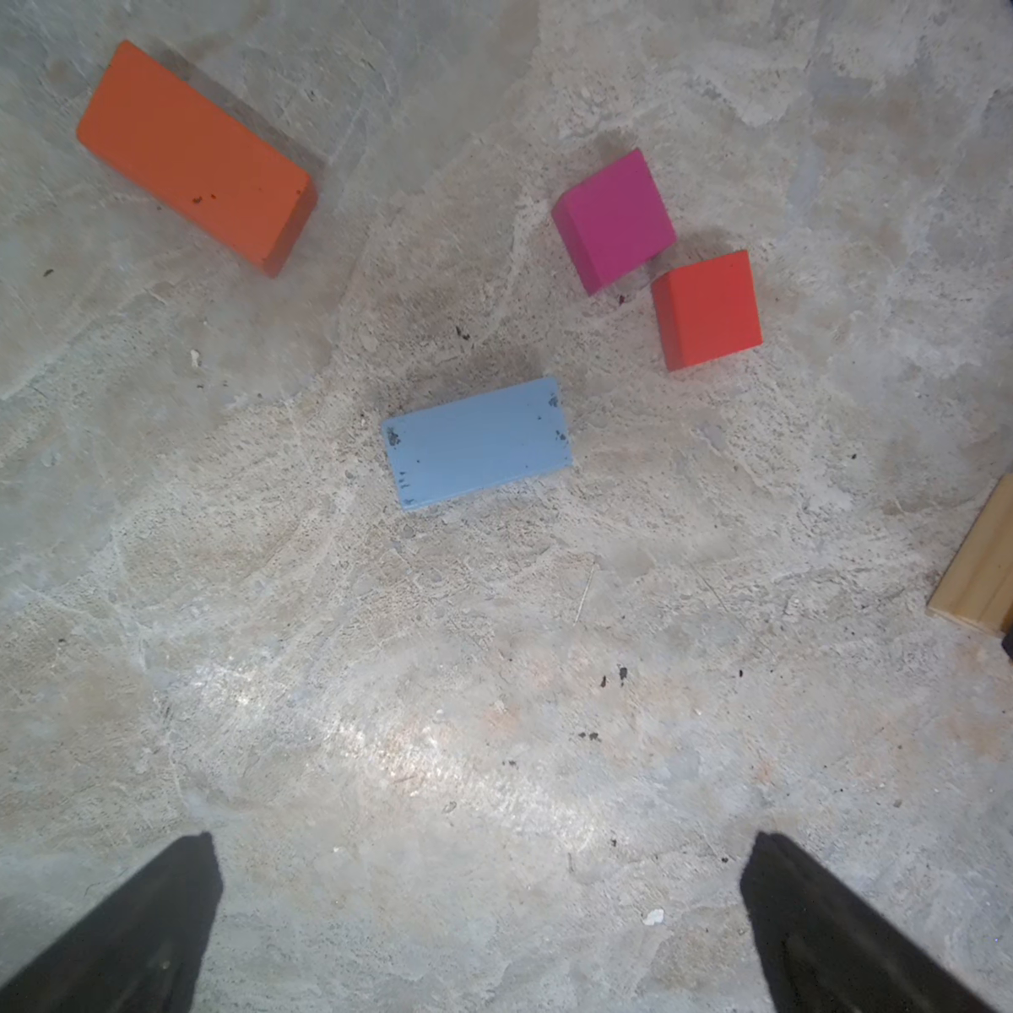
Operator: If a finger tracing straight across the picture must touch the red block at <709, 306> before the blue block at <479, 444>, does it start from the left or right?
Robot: right
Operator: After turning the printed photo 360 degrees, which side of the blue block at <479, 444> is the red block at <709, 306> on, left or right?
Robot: right
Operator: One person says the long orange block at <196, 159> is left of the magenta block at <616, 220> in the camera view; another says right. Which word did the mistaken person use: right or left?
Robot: right
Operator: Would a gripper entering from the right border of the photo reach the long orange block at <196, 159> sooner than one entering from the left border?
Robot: no
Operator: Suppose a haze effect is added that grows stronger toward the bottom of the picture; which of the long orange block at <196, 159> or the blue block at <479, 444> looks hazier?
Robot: the blue block
